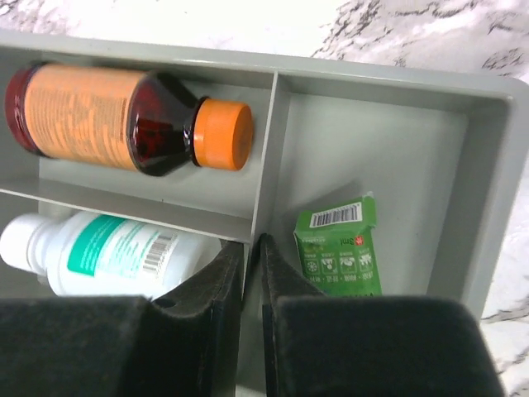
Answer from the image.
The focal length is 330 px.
[request] How far must the end effector move forward until its tips are level with the orange cap seen at column 223, row 134? I need it in inches. Number only.
[reply] 0.8
[request] How far is the lid seen at column 15, row 239 displaced sideways from the gripper fingers? I need it in inches.
[reply] 4.2 left
[request] Quick one: fingertip distance to the white bottle seen at column 88, row 254? I need it in inches. Number only.
[reply] 2.7
[request] The green packet seen at column 333, row 236 sits on which side of the fingers, left or right?
[reply] right
